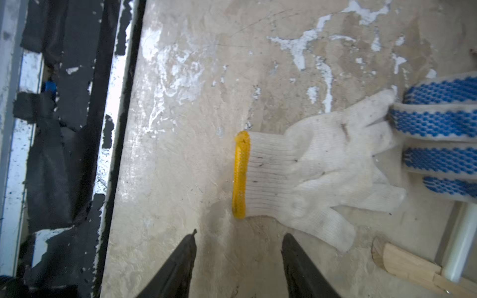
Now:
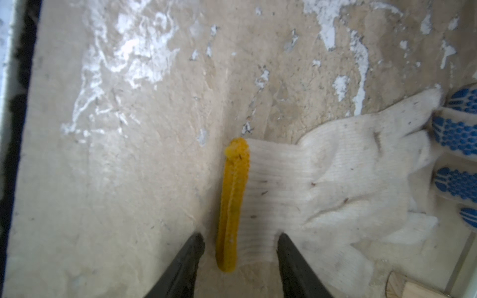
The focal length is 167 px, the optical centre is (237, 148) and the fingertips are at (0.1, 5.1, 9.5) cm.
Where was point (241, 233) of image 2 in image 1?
[247, 192]
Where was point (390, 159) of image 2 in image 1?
[357, 142]
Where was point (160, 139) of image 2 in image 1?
[195, 134]
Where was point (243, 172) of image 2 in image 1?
[246, 151]
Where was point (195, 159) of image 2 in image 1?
[216, 146]
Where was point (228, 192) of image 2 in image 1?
[237, 163]
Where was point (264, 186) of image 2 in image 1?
[261, 160]
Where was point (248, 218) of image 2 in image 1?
[251, 182]
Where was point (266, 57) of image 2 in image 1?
[258, 80]
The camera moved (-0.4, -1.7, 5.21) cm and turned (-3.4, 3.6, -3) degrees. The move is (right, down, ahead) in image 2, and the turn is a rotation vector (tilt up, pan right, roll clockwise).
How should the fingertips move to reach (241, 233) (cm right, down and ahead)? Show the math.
Same point in image 1: (247, 192)
Lens distortion: small
Without the rotation = (247, 192) rotated by (3.4, -3.6, 3) degrees = (234, 182)
Parallax in y = 182 − 233 = -51 px
Pixels from centre = 182 − 148 = 34 px
Depth = (focal length × move down − pixels from centre × move ahead) ÷ parallax = (167 × (-1.7) − 34 × 5.21) ÷ (-51) = (-283.9 − 177.14) ÷ (-51) = -461.04 ÷ (-51) = 9.0 cm
Right of the camera ≈ 0.2 cm
Down from the camera ≈ 4.3 cm
From the fingertips = (right, down, depth) − fingertips = (0.2, 4.3, 9.0) − (0.1, 5.1, 9.5) = (0.1, -0.8, -0.5) cm
Between the fingers? yes
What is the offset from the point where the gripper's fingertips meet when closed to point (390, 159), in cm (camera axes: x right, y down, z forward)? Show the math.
Same point in image 1: (357, 142)
Lens distortion: small
Without the rotation = (357, 142) rotated by (3.4, -3.6, 3) degrees = (342, 138)
Parallax in x = 342 − 390 = -48 px
Pixels from centre = 342 − 237 = 105 px
Depth = (focal length × move right − pixels from centre × move ahead) ÷ parallax = (167 × (-0.4) − 105 × 5.21) ÷ (-48) = (-66.8 − 547.05) ÷ (-48) = -613.85 ÷ (-48) = 12.8 cm
Right of the camera ≈ 11.8 cm
Down from the camera ≈ 0.7 cm
From the fingertips = (right, down, depth) − fingertips = (11.8, 0.7, 12.8) − (0.1, 5.1, 9.5) = (11.7, -4.4, 3.3) cm
Between the fingers? no
